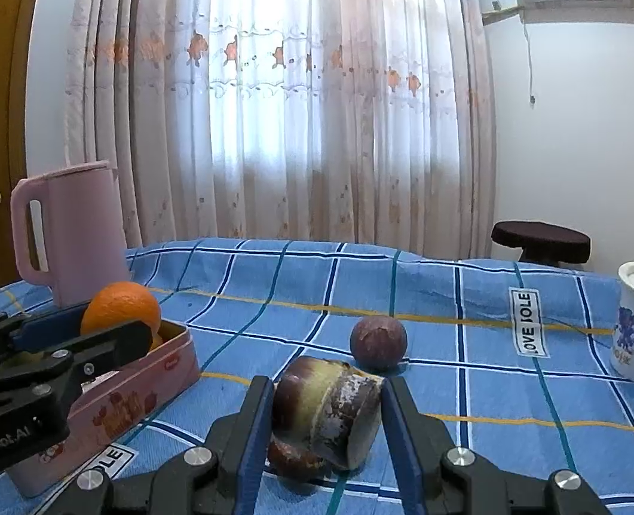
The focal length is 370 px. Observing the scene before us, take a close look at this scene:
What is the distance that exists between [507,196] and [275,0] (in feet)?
6.341

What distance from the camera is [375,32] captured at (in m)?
1.486

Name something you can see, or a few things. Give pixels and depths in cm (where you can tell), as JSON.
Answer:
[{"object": "round purple fruit", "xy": [378, 342], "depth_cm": 29.5}, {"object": "dark fruit", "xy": [291, 457]}]

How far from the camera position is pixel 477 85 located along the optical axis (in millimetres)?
2063

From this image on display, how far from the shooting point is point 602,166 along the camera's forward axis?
1.757 meters

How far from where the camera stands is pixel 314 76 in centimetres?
141.2

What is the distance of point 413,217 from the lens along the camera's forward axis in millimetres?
1914

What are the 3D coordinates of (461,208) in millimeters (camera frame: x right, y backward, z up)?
(881, -2116, 314)

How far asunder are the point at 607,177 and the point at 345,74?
5.739 ft

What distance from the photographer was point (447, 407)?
0.813 feet

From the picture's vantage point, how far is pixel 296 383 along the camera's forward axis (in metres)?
0.110

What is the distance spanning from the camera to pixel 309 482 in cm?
19.0

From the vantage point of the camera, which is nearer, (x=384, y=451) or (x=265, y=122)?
(x=384, y=451)

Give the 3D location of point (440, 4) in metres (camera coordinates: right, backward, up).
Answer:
(0.731, -1.756, 1.566)

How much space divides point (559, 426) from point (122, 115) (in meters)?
1.235

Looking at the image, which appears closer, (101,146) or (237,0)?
(101,146)

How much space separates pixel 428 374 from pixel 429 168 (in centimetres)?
186.0

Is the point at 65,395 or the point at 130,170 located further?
the point at 130,170
